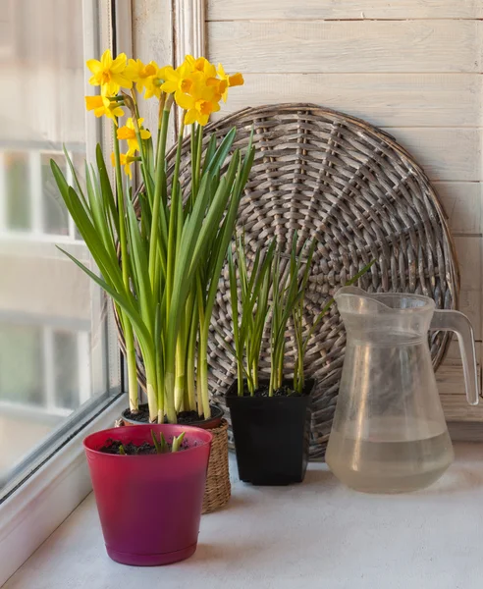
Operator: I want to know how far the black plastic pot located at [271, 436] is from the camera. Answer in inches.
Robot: ~50.1 inches
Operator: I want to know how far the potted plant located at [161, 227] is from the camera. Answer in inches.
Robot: ~47.7 inches
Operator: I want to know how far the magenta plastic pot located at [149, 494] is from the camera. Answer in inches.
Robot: ~42.4 inches
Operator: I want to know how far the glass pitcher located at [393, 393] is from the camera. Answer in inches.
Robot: ~48.3 inches
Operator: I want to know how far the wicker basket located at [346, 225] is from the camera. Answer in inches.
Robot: ~54.0 inches
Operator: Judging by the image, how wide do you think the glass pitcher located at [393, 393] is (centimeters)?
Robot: ~13.8 centimeters
